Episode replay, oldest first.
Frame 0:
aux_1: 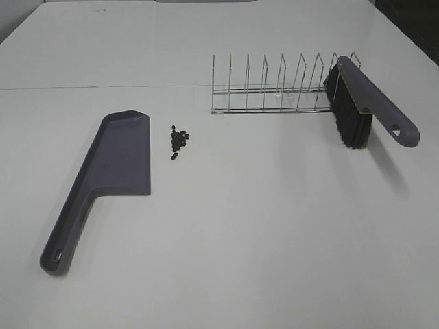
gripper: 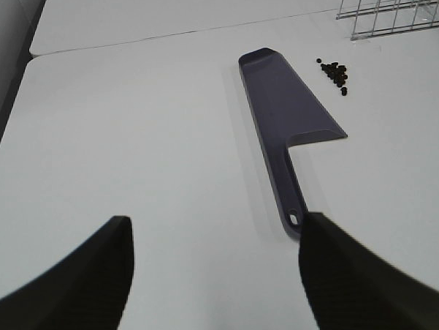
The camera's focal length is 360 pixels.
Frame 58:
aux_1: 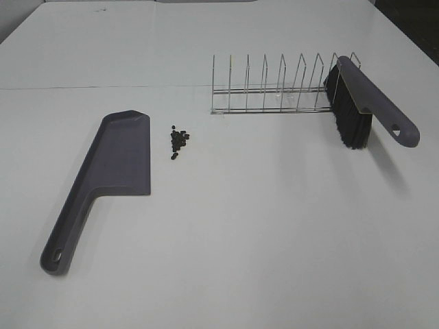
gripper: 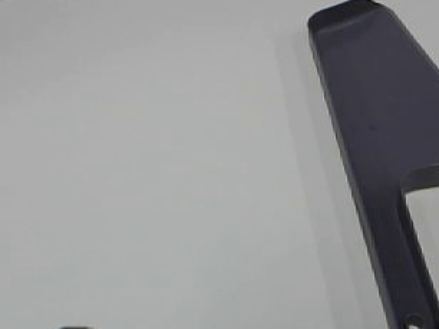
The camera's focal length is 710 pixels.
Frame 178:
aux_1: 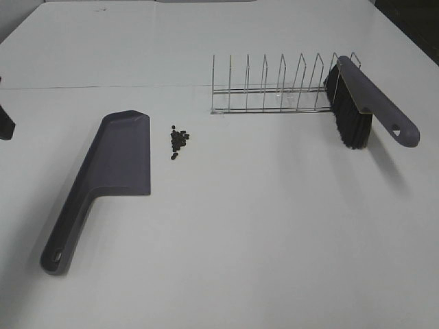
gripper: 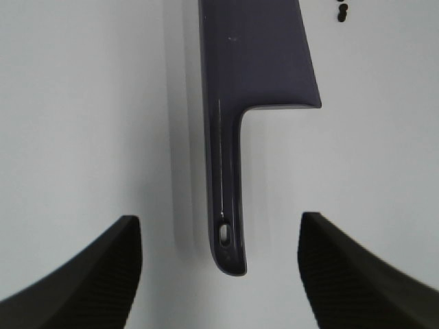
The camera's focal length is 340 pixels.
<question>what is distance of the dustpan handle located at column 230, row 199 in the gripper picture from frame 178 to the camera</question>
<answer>31.1 centimeters</answer>
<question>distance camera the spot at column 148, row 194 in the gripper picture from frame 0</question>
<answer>42.5 centimeters</answer>
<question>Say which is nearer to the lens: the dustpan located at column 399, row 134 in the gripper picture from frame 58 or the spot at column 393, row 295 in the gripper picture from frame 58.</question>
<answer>The spot at column 393, row 295 in the gripper picture from frame 58</answer>
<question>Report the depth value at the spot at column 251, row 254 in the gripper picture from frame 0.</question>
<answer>37.4 centimeters</answer>
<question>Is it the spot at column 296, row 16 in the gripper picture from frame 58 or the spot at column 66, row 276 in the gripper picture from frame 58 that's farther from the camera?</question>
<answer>The spot at column 296, row 16 in the gripper picture from frame 58</answer>
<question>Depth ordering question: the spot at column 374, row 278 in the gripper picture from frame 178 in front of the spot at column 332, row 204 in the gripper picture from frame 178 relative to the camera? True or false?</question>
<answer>True</answer>
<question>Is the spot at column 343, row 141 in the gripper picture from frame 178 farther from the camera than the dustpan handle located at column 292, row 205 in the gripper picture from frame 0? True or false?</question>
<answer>False</answer>
